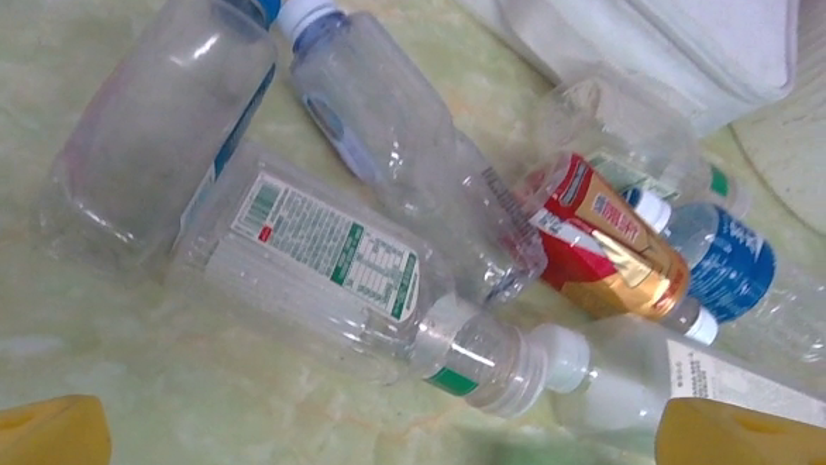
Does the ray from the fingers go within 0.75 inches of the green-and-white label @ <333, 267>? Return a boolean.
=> false
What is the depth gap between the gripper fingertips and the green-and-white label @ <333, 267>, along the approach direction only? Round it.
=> Roughly 10 centimeters.
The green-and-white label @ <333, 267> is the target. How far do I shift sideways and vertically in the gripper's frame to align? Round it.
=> Left by 2 centimeters / down by 4 centimeters.
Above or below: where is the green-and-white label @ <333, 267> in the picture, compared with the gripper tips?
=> Above.
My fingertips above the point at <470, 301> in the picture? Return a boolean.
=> False.
